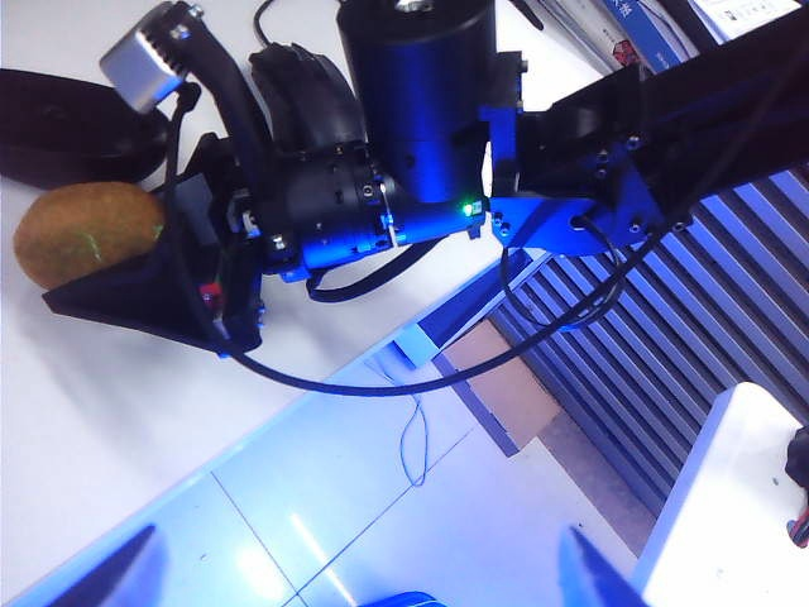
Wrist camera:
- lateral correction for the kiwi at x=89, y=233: left
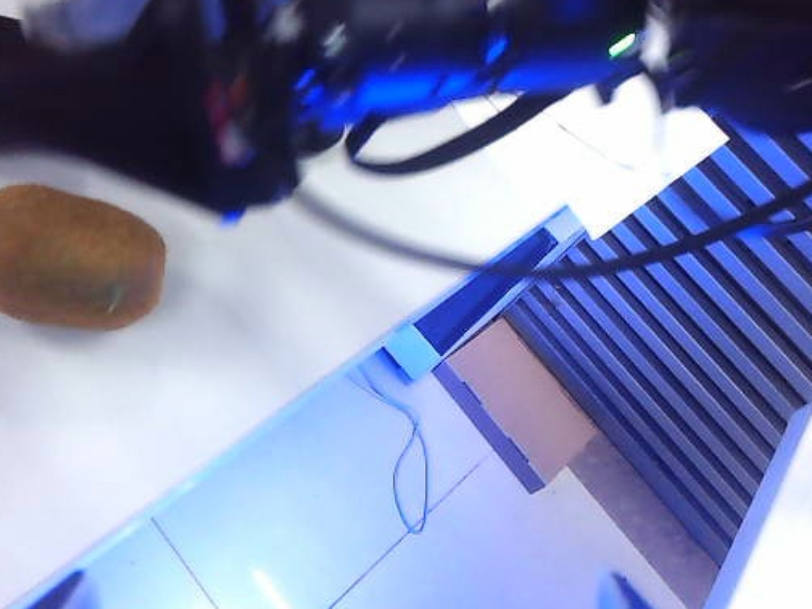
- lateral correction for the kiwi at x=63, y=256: left
